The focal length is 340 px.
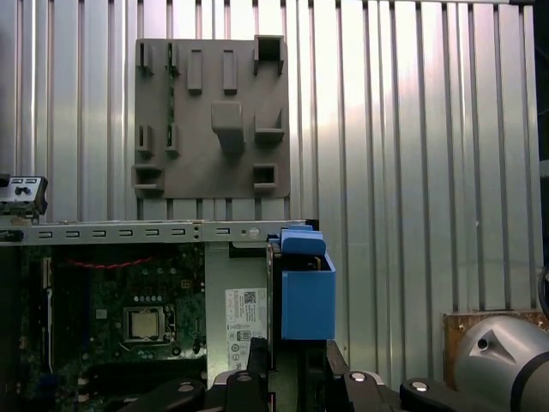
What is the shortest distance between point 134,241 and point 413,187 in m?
0.38

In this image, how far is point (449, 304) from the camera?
477mm

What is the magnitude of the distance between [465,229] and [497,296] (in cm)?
10.7

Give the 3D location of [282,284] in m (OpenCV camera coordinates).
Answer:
(0.003, 0.027, 0.124)

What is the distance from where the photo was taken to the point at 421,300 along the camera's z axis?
47.5cm

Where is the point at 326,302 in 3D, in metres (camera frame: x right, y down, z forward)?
(0.019, 0.033, 0.122)

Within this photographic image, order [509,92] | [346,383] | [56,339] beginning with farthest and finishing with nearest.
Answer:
[509,92]
[56,339]
[346,383]

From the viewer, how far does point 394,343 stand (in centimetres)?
47.1

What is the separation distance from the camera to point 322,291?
122 millimetres

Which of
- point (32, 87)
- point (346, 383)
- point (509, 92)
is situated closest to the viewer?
point (346, 383)

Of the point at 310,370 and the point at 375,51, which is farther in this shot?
the point at 375,51

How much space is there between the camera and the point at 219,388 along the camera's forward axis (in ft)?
0.35

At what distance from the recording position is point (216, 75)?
1.502 feet

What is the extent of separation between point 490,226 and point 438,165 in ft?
0.38

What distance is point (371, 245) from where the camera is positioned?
473 mm

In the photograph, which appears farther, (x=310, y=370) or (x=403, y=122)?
(x=403, y=122)

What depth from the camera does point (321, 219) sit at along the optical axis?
0.47 meters

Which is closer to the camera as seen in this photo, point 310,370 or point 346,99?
point 310,370

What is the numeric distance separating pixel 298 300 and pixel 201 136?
14.76 inches

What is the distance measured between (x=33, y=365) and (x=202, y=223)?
0.33 metres

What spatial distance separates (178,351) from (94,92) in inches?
14.28

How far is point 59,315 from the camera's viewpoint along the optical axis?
36.8cm

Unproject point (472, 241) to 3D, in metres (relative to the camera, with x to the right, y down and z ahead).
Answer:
(0.283, 0.045, 0.483)
